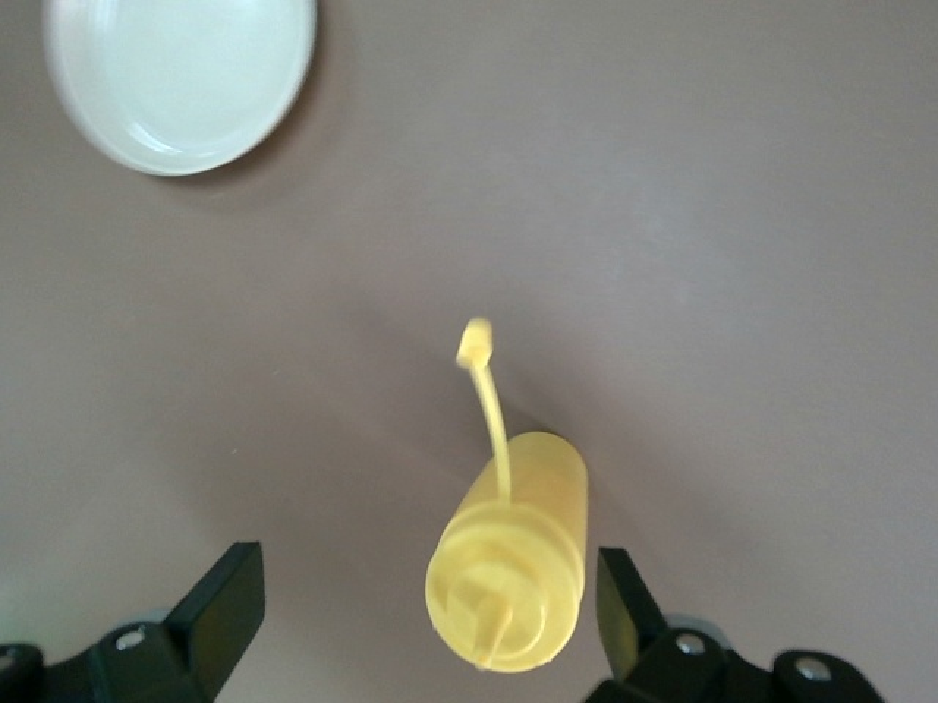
To center on the cream plate located at <183, 73>, the arm must translate left.
The left/right displacement of the yellow squeeze bottle located at <506, 586> relative to the tool tip is 0.9 inches right.
Along where the gripper points, the separation between its tips and the cream plate located at <183, 73> is 10.5 inches.
To line the gripper up with the yellow squeeze bottle located at <506, 586> in its own frame, it must move 1.3 inches down.
Only counting the approach direction, the yellow squeeze bottle located at <506, 586> is forward of the fingertip plane by 1.7 inches.
